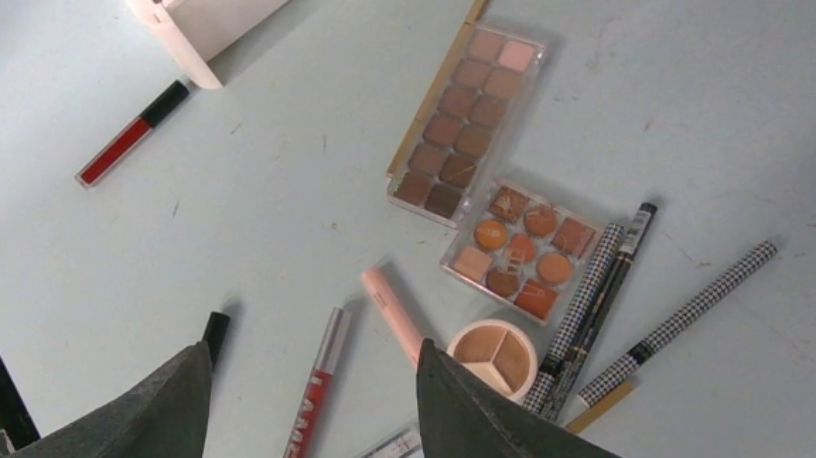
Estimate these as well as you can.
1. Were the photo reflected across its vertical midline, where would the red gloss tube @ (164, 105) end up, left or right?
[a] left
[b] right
b
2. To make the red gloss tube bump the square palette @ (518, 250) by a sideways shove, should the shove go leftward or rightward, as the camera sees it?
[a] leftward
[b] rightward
b
